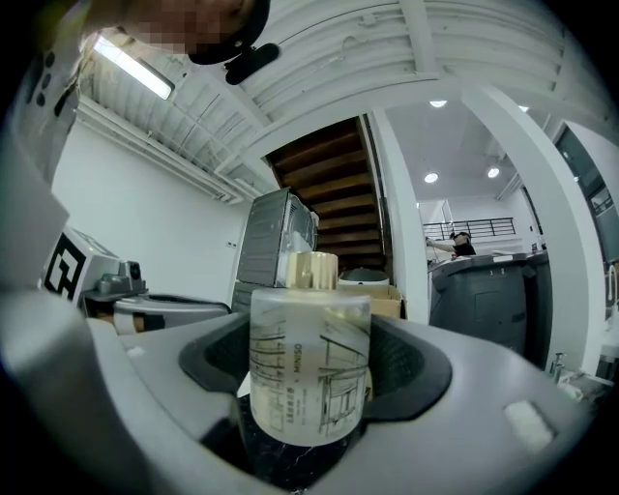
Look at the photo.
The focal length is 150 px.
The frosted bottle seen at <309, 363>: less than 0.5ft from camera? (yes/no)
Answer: yes
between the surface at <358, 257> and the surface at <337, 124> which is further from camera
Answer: surface at <358, 257>
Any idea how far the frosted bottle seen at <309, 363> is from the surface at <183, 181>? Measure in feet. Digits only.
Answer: 9.7
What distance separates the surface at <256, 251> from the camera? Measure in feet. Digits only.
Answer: 3.8
